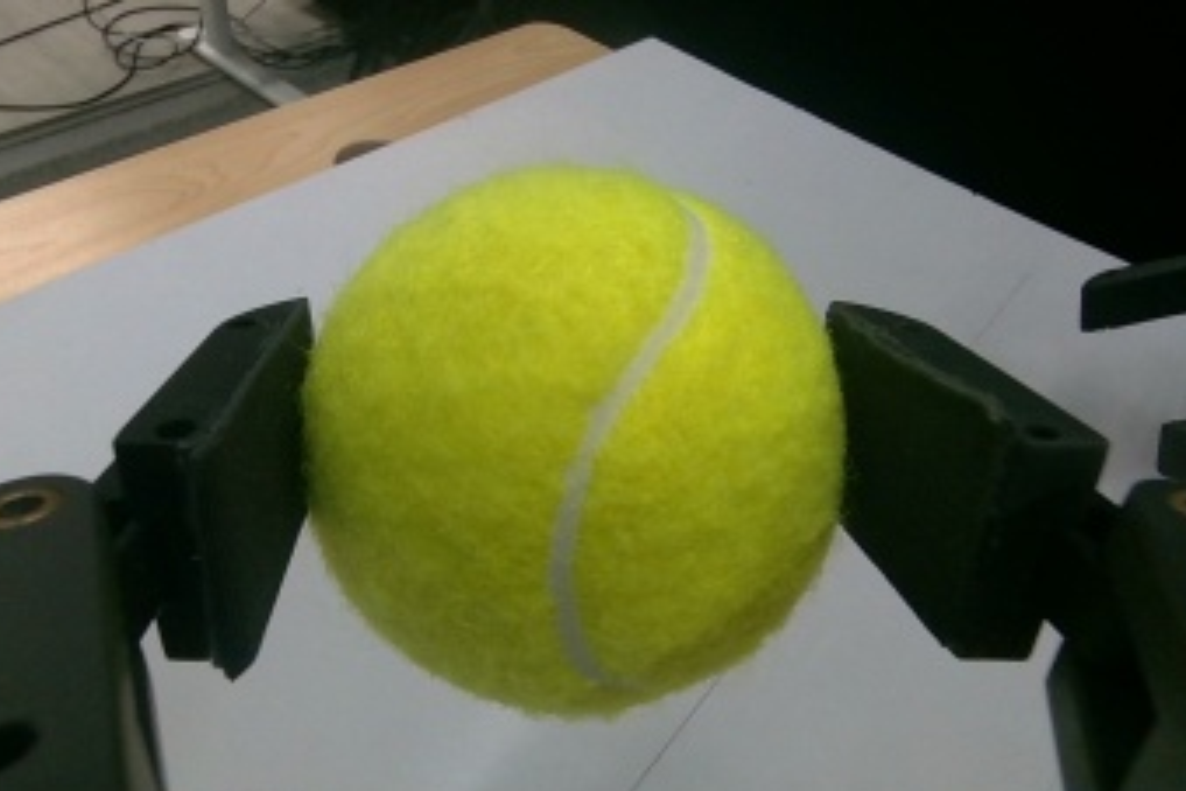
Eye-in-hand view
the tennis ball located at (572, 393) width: 6.5 cm
